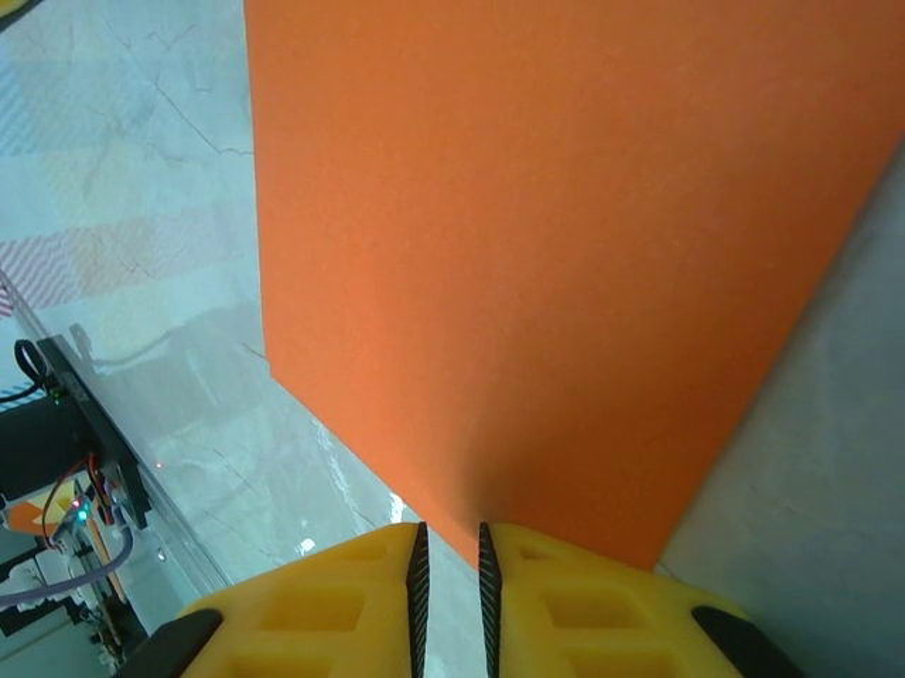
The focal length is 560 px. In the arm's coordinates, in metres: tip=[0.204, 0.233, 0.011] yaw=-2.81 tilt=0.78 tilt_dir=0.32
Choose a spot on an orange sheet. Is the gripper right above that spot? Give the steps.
Orange sheet: pixel (555, 222)
Where the gripper would land: (477, 531)
Gap right in the image ≈ 0.013 m
Gap up in the image ≈ 0.056 m
Image right, in the arm's axes = (cos(yaw), sin(yaw)) = (cos(-2.81), sin(-2.81)) = (-0.946, -0.326)
Image up, in the arm's axes = (-sin(yaw), cos(yaw)) = (0.326, -0.946)
Move = gap right × image right + gap up × image up = 0.013 × (-0.946, -0.326) + 0.056 × (0.326, -0.946) = (0.006, -0.057) m
New position = tip + move = (0.204, 0.233) + (0.006, -0.057) = (0.210, 0.176) m
Distance to move = √(0.006² + (-0.057)²) = 0.057 m
Lined up (within 0.02 m)? 0.057 ≥ 0.02, so no
